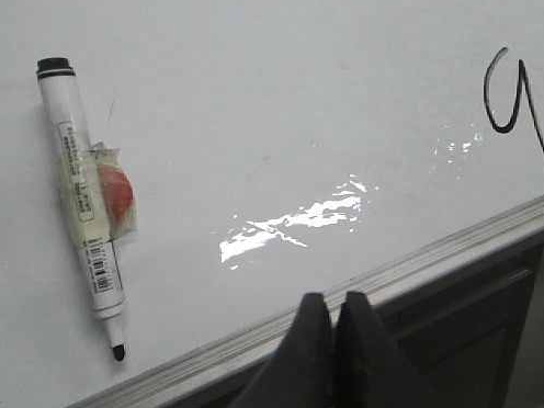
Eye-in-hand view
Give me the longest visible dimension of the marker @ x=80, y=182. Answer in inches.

~5.3 in

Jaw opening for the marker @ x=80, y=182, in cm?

~1.7 cm

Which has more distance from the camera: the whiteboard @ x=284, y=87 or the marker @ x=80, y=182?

The whiteboard

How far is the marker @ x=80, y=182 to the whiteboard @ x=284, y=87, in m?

~0.113 m

